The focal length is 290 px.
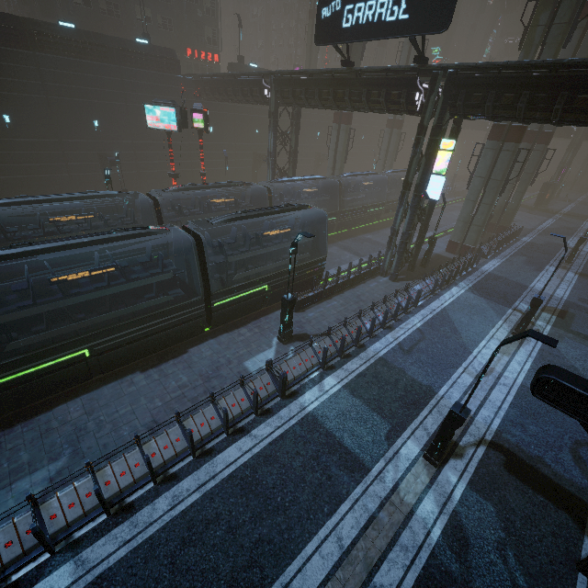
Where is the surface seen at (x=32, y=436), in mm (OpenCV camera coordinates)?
(-8342, 4559, 9383)

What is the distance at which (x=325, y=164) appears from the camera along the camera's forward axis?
49000mm

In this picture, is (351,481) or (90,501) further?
(351,481)

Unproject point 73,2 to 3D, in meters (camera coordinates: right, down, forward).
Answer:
(-22.05, -29.11, 29.34)

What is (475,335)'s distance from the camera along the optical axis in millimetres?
16125

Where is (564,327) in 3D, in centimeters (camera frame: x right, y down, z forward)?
(1621, 201, 1761)

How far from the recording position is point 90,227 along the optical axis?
1529 cm

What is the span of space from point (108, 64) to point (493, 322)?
120ft

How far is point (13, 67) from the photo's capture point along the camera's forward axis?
22234mm

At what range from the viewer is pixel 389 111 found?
18.0 metres

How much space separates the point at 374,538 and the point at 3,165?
35.0 m

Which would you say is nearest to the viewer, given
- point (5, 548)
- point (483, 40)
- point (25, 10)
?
point (5, 548)

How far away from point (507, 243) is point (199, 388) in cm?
3312

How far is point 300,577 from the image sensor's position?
7.06 metres

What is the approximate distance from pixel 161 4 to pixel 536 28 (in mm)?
39326

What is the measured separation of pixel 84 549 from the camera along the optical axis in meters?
7.16

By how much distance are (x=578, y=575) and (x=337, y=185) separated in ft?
85.8

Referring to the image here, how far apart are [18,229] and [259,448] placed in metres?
16.1

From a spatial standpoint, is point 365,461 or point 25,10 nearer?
point 365,461

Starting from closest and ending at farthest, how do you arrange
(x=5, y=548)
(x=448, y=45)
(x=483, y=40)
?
(x=5, y=548) < (x=448, y=45) < (x=483, y=40)

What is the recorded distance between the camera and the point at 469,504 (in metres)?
8.76

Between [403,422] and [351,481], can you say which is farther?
[403,422]

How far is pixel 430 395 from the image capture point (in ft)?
40.1
